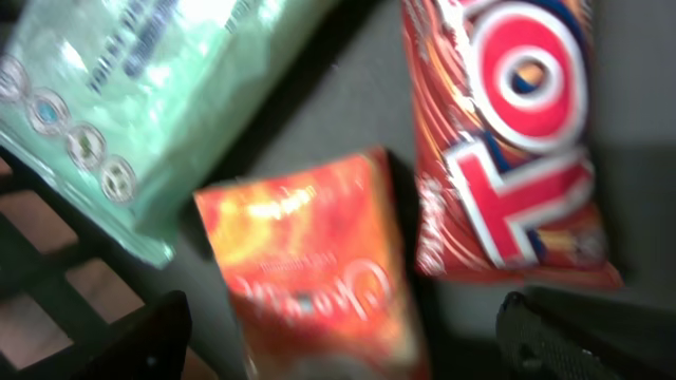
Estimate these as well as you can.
measured depth of the point at [214, 166] ... 11.9 cm.
point-to-point distance the point at [214, 166]–the point at [263, 154] ... 1.8 cm.
the point at [171, 196] distance to camera ... 11.0 cm.
camera depth of the point at [574, 16] ... 7.6 cm.
the point at [54, 21]–the point at [607, 214] distance ... 17.4 cm.
the point at [171, 196] to the point at [41, 152] dist ... 4.7 cm.
